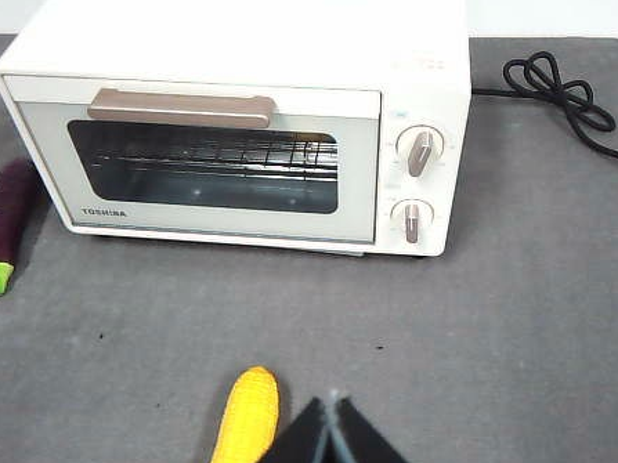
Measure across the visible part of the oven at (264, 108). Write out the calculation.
Real size ≈ 35.6 cm
Endpoints: (8, 108), (467, 108)
Size in pixels = 467 - 8 = 459 px
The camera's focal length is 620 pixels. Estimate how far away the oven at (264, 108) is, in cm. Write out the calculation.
Distance = focal length · real size / size in pixels = 620 · 35.6 / 459 = 48.1 cm
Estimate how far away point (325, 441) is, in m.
0.109
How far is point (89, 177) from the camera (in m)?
0.549
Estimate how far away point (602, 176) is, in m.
0.693
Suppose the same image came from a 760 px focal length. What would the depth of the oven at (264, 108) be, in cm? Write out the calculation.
Distance = focal length · real size / size in pixels = 760 · 35.6 / 459 = 58.9 cm
